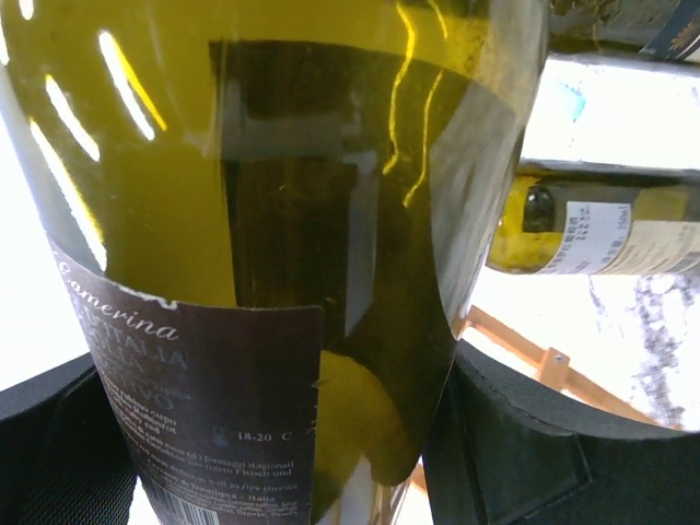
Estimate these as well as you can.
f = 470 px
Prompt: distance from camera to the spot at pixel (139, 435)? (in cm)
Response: 7.9 centimetres.

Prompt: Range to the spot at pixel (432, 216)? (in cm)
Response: It's 6.3 centimetres away.

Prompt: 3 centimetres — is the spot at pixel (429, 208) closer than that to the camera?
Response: Nope.

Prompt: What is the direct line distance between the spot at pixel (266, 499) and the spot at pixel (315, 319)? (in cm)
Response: Best guess: 4.1 centimetres.

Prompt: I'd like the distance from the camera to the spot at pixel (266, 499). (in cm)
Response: I'd say 8.2 centimetres.

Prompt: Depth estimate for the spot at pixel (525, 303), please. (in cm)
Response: Depth: 57.5 centimetres.

